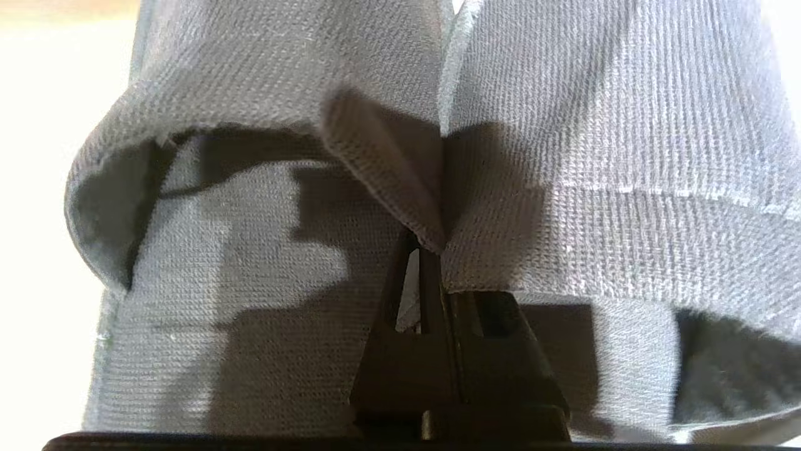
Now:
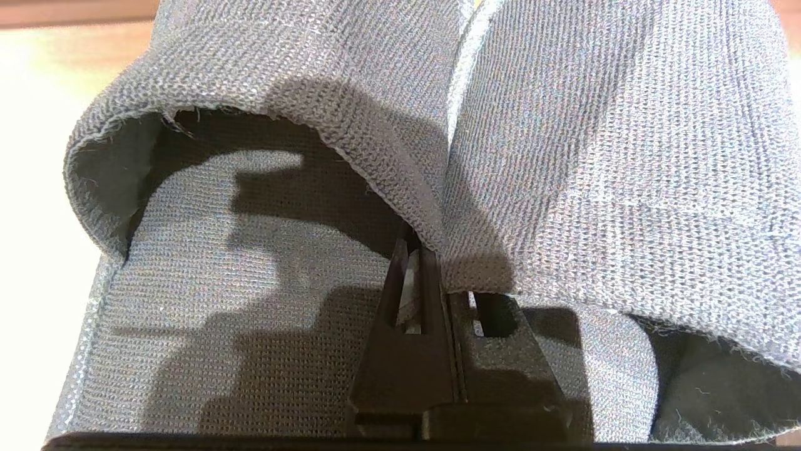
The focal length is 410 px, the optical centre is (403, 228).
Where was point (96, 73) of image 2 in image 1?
out of view
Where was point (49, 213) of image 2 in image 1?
[10, 173]
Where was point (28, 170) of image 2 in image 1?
out of view
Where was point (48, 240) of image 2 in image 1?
[20, 204]
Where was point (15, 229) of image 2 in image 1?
out of view
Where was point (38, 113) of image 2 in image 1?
out of view
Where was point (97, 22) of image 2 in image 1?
out of view
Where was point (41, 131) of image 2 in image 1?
out of view
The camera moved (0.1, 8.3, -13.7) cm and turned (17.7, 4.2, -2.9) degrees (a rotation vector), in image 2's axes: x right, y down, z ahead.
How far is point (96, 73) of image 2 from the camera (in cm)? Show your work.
Same point in image 1: out of view, so can't triangulate
Estimated depth ≈ 60.5 cm
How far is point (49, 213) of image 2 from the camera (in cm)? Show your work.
Same point in image 1: (10, 173)
Lens distortion: small
Without the rotation = (10, 173) rotated by (-17.7, -4.2, 2.9) degrees = (-51, 279)
Parallax in x = -51 - 49 = -100 px
Pixels from centre = -51 - 403 = -454 px
Depth = (focal length · move right - pixels from centre · move ahead) / parallax = (410 · 0.1 - (-454) · (-13.7)) / (-100) = (41 - 6219.8) / (-100) = -6178.8 / (-100) = 61.8 cm
